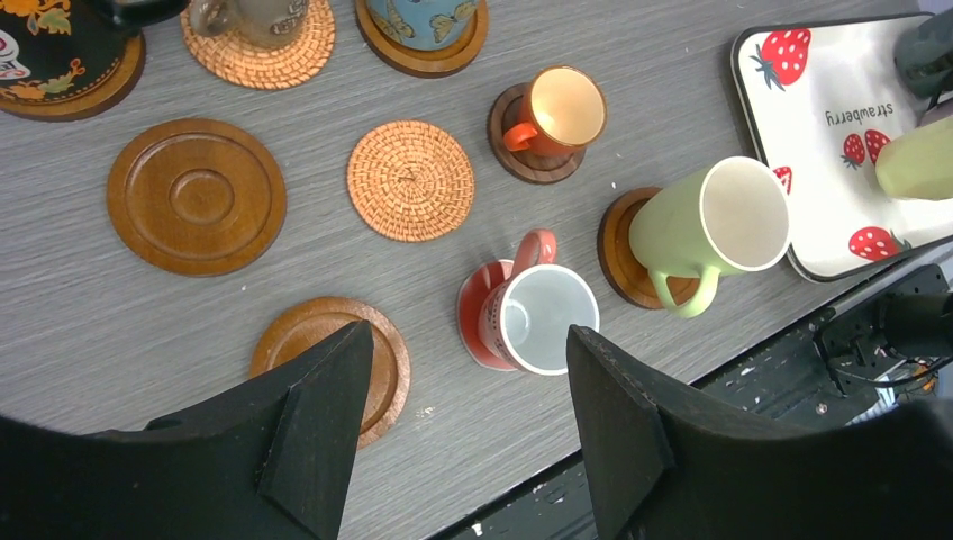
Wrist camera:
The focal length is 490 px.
<question>Seen from the wrist camera, if the arm fetches the pale mug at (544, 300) and brings it back to the gripper's starting point, is the trip back a move to the left?</question>
<answer>yes</answer>
<question>If this photo were mirrored left to right, would the green cup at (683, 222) end up on the right half?</question>
<answer>no</answer>
<question>Tapping the green cup on its right edge sends it which way, away from the centre or toward the centre of the image?</question>
<answer>toward the centre</answer>
